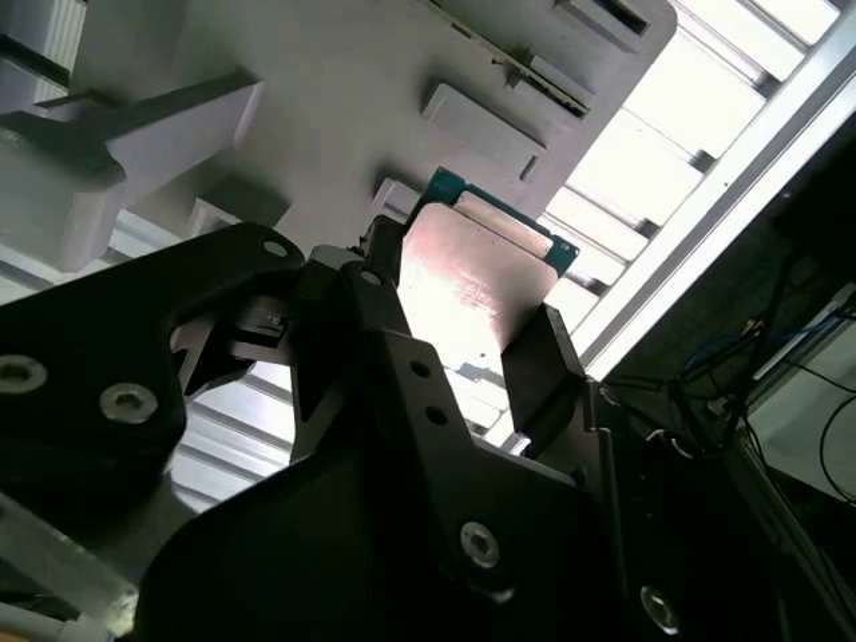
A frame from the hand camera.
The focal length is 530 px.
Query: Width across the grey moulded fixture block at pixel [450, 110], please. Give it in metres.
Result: 0.017 m
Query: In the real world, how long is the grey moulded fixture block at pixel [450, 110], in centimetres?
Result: 5.5 cm
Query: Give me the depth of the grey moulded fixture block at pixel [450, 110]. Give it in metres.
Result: 0.227 m
